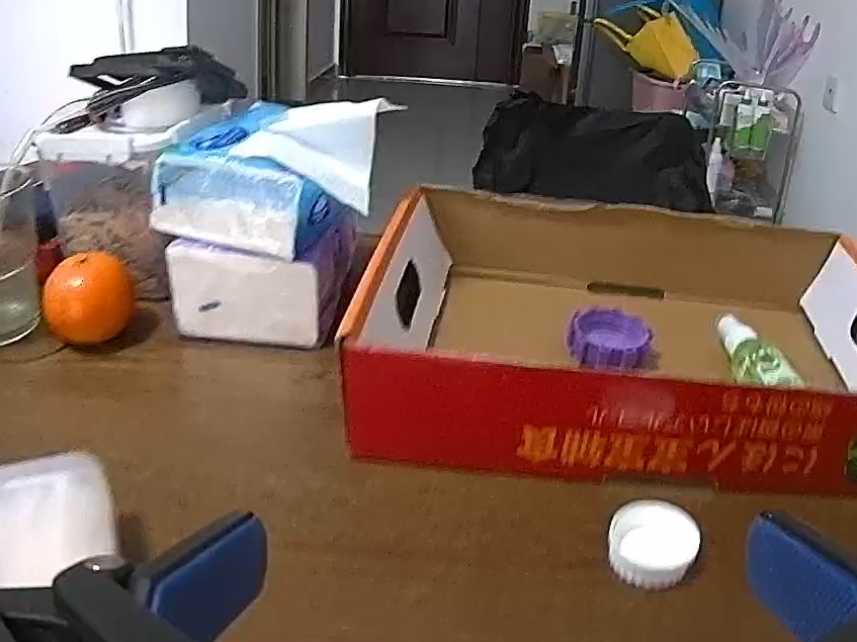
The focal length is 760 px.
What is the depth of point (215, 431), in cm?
38.8
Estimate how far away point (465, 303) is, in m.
0.53
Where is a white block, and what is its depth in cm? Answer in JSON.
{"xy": [38, 518], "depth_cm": 26.2}
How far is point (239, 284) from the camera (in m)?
0.44
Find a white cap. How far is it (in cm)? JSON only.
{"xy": [653, 545], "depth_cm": 32.3}
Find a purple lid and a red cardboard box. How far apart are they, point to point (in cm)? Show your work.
Purple lid: pixel (611, 338), depth ~ 47.8 cm
Red cardboard box: pixel (644, 436), depth ~ 36.1 cm
Gap across the image ~ 4.6 cm
Depth gap = 47.8 - 36.1 = 11.7 cm
Total distance = sqrt(gap across the image**2 + depth gap**2) = sqrt(4.6**2 + 11.7**2) = 12.6 cm
